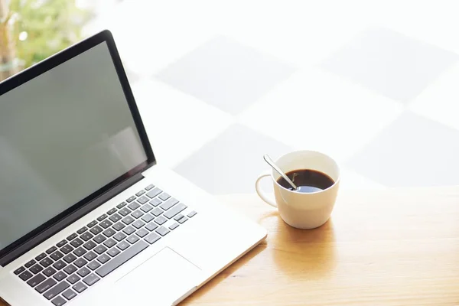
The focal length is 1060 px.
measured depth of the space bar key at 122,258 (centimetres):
146
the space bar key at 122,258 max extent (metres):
0.08
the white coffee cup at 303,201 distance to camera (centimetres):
147
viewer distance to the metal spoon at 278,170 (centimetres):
152
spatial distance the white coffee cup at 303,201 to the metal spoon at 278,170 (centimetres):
7
